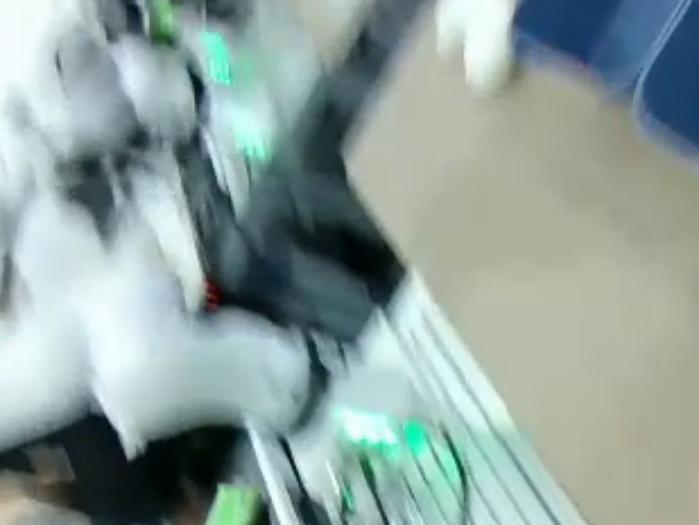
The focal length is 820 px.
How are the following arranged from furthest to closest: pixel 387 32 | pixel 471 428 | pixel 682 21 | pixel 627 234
pixel 387 32, pixel 471 428, pixel 627 234, pixel 682 21

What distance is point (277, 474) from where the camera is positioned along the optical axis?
121.5 cm

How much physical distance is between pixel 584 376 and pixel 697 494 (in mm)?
144

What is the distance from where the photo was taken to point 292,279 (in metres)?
2.659

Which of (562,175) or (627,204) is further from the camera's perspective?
(562,175)

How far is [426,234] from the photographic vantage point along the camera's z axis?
0.853 meters

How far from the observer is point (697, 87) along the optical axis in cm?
48.1

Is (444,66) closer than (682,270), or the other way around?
(682,270)

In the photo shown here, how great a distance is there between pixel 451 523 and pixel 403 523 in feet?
0.320

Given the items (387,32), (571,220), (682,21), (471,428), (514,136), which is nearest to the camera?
(682,21)

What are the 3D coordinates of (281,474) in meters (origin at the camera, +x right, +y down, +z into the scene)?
(-0.108, 0.319, 1.216)

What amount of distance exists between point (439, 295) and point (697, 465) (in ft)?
1.203

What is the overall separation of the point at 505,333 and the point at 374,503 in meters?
0.414

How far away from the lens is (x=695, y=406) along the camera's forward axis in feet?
1.542

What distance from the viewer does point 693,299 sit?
1.644 feet

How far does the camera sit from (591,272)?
1.976ft

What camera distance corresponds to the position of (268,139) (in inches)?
86.64

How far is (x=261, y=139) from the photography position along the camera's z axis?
2203 millimetres

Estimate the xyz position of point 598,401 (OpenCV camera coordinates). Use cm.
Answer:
(17.3, 9.8, 55.0)

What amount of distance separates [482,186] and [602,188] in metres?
0.176

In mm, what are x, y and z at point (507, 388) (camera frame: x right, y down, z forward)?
(126, 101, 642)

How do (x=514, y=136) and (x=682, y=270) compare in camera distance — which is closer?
(x=682, y=270)

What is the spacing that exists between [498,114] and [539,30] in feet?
0.517
